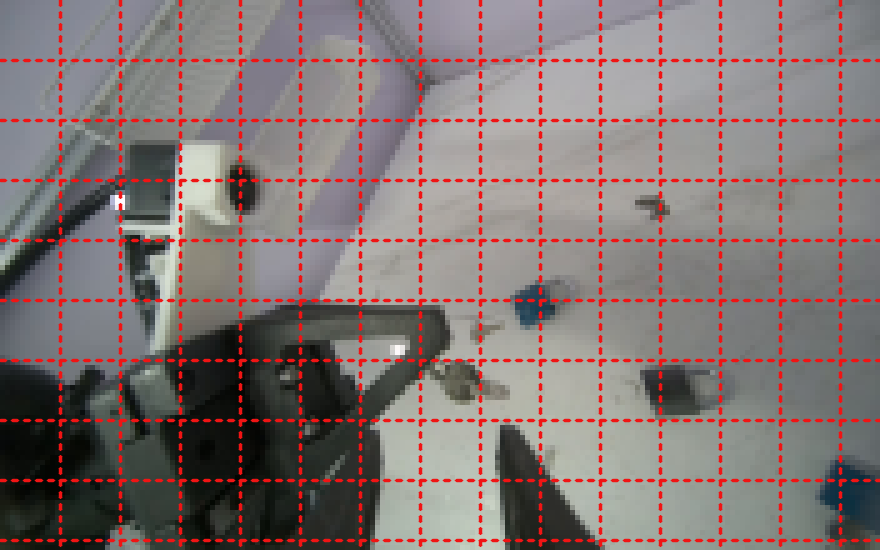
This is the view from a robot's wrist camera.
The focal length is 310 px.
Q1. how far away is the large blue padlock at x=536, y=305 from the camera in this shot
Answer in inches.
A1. 12.8 inches

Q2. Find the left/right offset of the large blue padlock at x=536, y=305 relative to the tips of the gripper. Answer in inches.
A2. right by 4.3 inches

